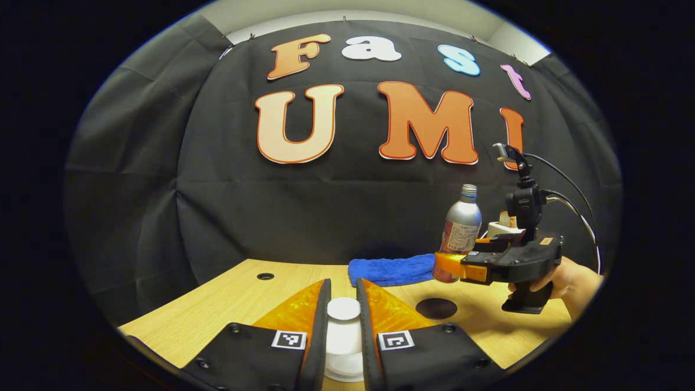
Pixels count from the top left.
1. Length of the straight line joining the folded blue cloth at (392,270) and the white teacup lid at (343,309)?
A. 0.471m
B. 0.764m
A
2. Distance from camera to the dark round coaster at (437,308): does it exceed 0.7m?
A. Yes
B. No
B
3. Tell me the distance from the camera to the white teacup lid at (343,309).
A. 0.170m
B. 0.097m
B
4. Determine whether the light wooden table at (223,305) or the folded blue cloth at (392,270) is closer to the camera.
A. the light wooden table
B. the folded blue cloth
A
